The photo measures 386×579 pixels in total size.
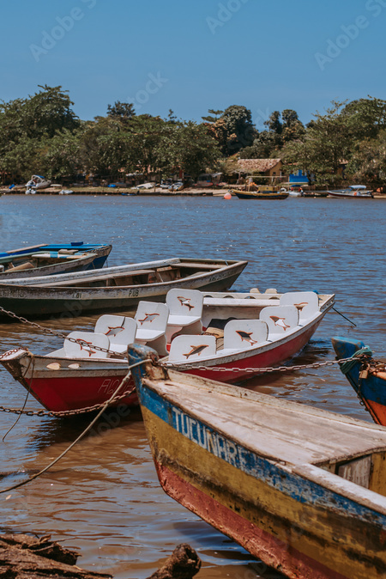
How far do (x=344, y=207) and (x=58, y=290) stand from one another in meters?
50.7

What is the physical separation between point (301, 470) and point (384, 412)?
2986mm

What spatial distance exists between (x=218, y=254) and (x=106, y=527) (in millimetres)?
25013

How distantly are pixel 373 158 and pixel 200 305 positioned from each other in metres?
64.5

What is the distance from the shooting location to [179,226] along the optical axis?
45757 mm

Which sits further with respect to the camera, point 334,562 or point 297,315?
point 297,315

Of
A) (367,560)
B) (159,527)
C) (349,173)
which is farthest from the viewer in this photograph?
(349,173)

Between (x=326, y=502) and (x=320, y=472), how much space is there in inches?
8.0

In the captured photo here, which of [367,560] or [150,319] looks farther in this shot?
[150,319]

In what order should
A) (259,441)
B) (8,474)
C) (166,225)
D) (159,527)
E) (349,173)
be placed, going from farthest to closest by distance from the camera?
(349,173) → (166,225) → (8,474) → (159,527) → (259,441)

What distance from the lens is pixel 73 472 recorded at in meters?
6.98

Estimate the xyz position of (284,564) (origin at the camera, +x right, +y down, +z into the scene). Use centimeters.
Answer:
(59, 177, 434)

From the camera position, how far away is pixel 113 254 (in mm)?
28931

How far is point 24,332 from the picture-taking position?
14.0m

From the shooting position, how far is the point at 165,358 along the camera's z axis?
27.4ft

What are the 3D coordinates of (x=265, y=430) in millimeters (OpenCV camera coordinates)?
(520, 1015, 4858)

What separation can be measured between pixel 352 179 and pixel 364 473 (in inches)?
3043

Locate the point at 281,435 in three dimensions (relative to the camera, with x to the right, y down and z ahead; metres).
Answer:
(0.63, 1.04, 4.79)

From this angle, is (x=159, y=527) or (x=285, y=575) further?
(x=159, y=527)

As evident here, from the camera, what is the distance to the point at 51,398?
7.49m

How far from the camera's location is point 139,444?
307 inches

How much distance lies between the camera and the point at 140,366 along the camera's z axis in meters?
5.80

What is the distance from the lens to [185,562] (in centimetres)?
399
